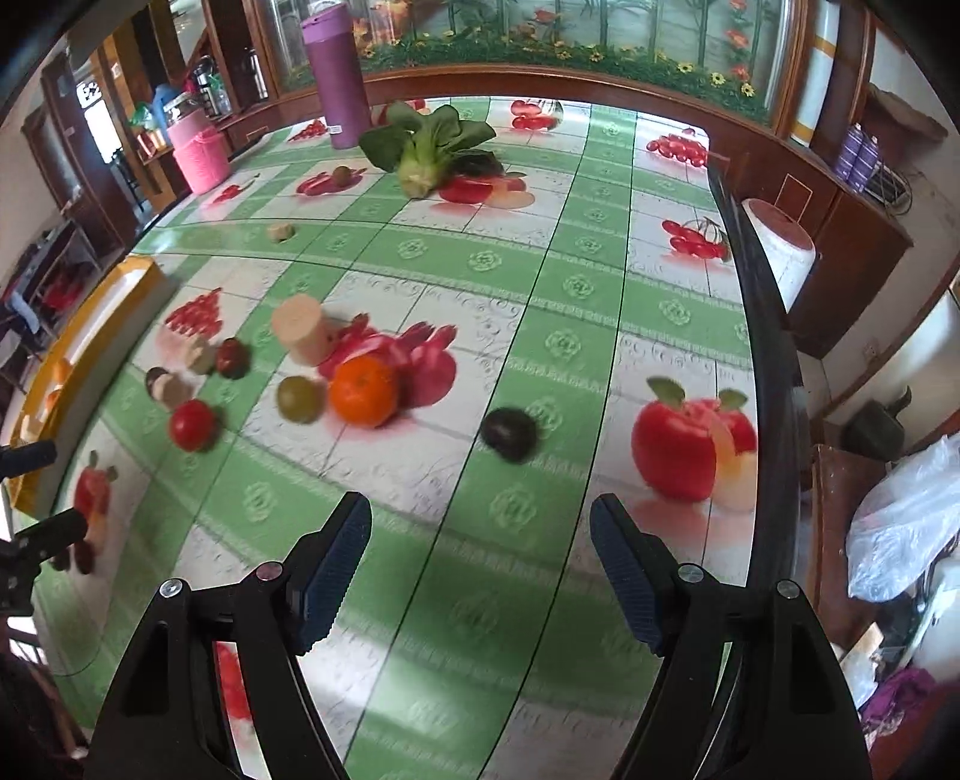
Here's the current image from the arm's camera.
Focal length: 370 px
Input: I need to know which of the green leafy vegetable at (421, 147) and the soft-looking dark fruit at (508, 431) is farther from the camera.
a: the green leafy vegetable
b: the soft-looking dark fruit
Output: a
Input: Does the soft-looking dark fruit at (508, 431) have a width larger than 0.5 in?
a: No
b: Yes
Output: b
Input: What's the z-distance of the red fruit at (191, 426) from the camera?
a: 2 in
b: 4 in
c: 7 in
d: 1 in
Output: c
